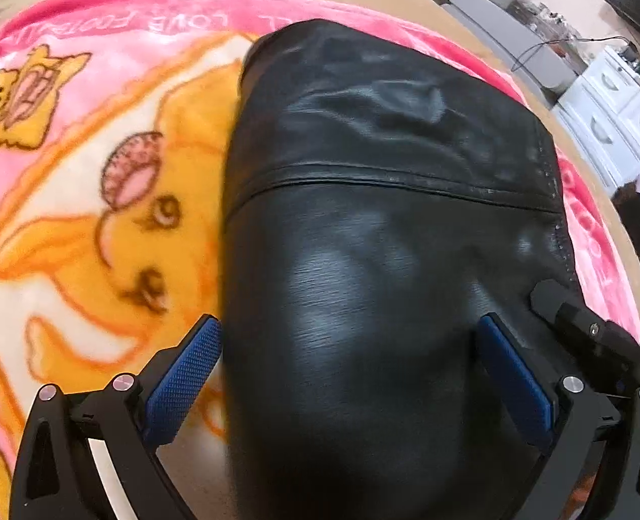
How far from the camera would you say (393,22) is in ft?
1.473

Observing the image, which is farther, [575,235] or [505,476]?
[575,235]

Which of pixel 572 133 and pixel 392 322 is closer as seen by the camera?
pixel 392 322

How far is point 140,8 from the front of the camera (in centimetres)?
28.6

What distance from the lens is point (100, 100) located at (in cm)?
20.6

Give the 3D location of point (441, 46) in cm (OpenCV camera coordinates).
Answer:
(22.4, -40.0, 45.3)

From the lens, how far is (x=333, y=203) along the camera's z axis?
11.1cm

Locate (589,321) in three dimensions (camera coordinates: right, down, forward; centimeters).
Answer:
(12.7, 3.3, 10.6)

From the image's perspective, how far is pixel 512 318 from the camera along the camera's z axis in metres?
0.116

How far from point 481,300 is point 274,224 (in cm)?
8.5

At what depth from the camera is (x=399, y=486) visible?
7.6cm

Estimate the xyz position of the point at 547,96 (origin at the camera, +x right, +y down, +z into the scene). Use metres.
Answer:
(1.074, -0.763, 1.039)

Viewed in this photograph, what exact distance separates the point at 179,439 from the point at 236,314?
0.088m

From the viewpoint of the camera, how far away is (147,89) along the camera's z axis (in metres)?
0.227

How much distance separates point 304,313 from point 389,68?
5.33 inches

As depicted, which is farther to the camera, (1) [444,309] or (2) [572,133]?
(2) [572,133]

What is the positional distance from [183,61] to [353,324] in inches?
12.56

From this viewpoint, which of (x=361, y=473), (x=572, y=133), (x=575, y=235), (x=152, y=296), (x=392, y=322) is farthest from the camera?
(x=572, y=133)

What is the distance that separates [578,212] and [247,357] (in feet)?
1.534

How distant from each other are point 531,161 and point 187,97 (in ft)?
0.912

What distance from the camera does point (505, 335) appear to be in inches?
3.40

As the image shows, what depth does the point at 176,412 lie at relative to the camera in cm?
7.7

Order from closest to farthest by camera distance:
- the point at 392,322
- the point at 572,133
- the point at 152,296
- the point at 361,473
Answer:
the point at 361,473
the point at 392,322
the point at 152,296
the point at 572,133
